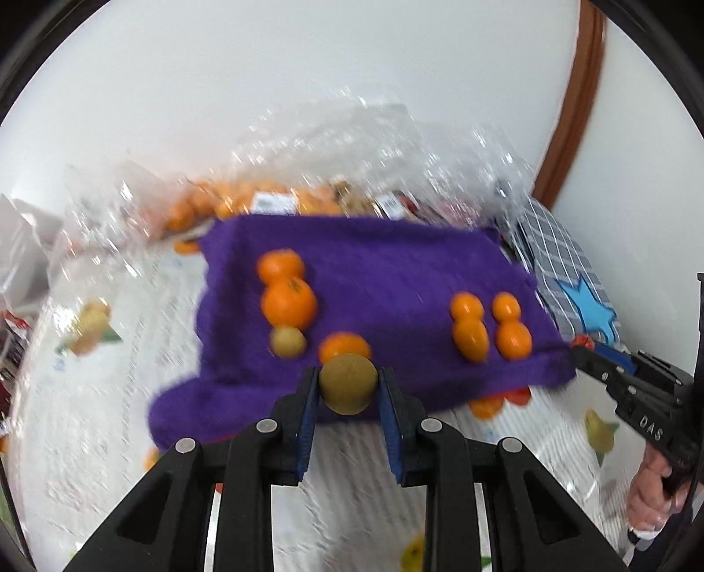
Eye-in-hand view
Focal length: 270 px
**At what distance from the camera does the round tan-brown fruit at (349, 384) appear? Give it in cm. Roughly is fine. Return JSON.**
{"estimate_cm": 11}

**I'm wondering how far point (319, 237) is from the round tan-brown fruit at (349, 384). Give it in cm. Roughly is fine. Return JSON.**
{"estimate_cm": 22}

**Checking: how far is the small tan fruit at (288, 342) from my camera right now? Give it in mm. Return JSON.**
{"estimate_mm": 185}

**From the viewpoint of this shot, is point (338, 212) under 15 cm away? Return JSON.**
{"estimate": false}

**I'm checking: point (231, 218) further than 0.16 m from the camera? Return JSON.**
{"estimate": true}

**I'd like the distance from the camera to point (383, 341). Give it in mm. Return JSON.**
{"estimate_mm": 226}

